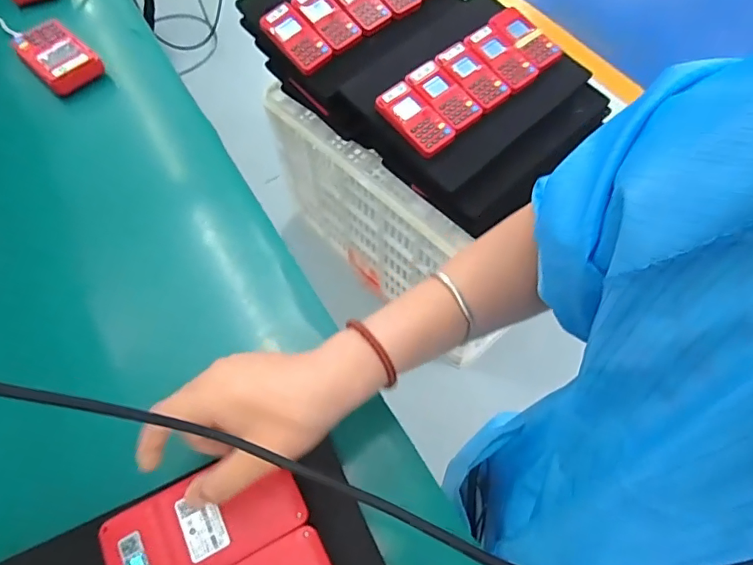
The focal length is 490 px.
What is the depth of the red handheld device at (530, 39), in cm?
80.5
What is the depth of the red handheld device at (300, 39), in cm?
81.8
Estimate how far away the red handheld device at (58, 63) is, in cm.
56.4
